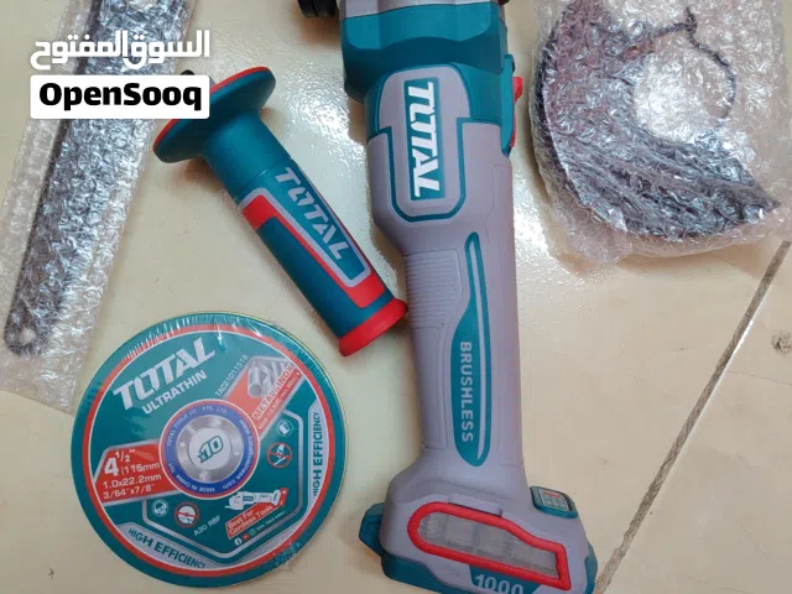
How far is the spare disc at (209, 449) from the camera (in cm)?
32.1
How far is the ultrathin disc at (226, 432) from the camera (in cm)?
32.1
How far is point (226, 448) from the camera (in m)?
0.32
